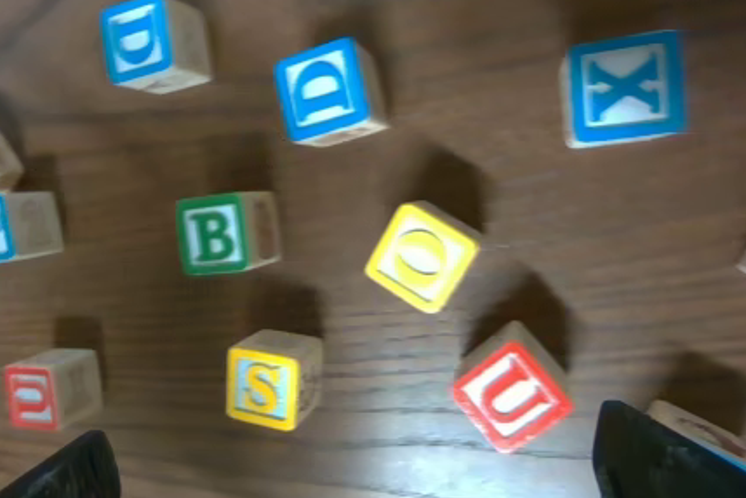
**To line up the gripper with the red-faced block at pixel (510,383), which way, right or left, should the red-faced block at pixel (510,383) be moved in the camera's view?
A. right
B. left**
B

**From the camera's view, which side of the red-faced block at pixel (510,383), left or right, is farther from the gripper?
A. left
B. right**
B

